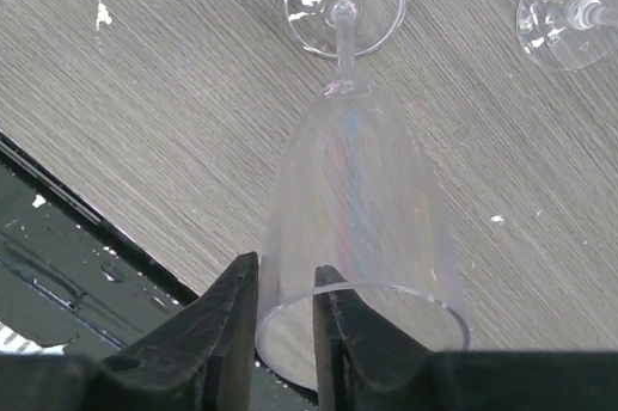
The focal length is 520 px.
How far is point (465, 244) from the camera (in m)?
0.357
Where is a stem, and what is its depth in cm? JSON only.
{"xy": [344, 10], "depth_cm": 29.1}
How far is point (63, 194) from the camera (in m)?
0.340
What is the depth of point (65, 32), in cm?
29.2
